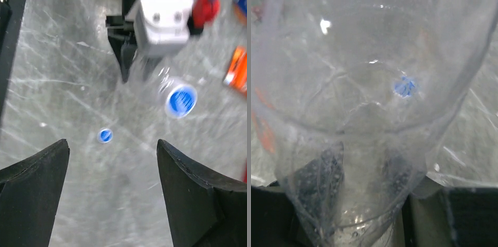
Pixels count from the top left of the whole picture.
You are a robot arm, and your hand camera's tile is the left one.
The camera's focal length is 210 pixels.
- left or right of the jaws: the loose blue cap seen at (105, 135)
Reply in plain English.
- Left, that's it.
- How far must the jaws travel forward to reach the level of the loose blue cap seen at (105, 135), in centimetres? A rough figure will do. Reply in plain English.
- Looks like 18 centimeters.
